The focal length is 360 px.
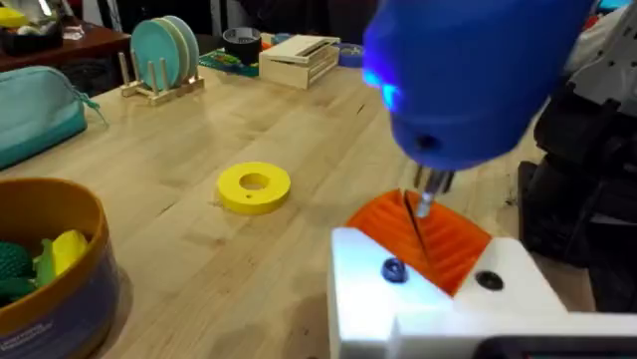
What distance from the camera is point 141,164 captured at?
0.48 m

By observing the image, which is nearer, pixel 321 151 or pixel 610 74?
pixel 610 74

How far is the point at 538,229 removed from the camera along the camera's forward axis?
1.347ft

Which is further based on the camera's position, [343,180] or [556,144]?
[343,180]

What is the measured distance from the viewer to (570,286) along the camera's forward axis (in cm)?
36.6

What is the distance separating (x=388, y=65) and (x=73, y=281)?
0.780 ft

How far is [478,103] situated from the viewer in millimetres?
75

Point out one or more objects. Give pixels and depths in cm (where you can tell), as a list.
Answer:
- teal pouch (35, 111): 47.7 cm
- wooden box (300, 58): 71.5 cm
- plate rack (157, 97): 62.6 cm
- small blue screw (393, 269)
- bucket (70, 290): 22.4 cm

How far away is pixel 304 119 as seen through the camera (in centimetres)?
62.7

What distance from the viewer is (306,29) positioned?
163.0 cm

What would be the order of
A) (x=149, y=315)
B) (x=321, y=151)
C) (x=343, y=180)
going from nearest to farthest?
(x=149, y=315) → (x=343, y=180) → (x=321, y=151)

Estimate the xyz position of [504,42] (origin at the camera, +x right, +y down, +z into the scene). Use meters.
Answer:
(0.034, -0.026, 0.066)

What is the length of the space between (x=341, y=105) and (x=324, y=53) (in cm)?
18.4

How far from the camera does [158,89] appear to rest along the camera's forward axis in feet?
2.15

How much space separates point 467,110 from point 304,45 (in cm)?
76.4

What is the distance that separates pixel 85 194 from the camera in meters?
0.29

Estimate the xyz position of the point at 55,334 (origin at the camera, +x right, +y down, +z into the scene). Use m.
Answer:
(-0.164, 0.095, 0.228)

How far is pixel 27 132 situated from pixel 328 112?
17.44 inches
